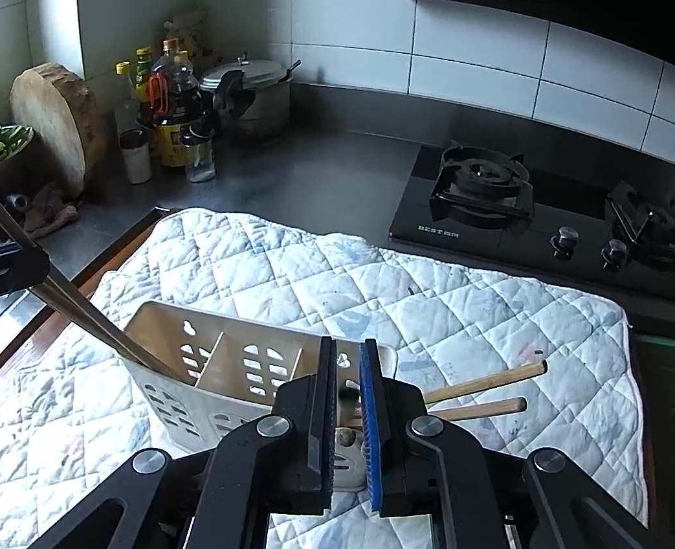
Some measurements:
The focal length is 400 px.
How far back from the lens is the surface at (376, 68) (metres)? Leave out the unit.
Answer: 0.93
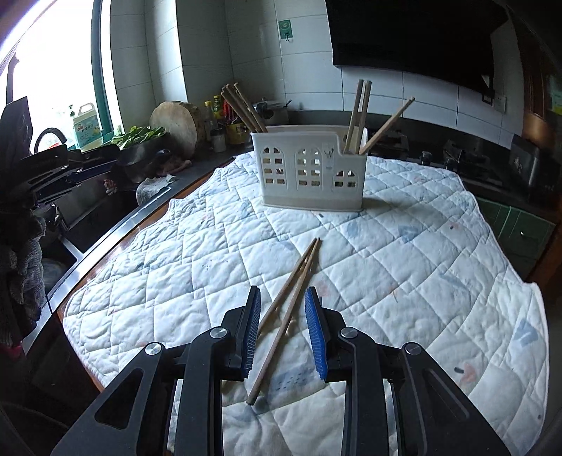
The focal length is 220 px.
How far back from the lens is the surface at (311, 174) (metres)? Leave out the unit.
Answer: 0.35
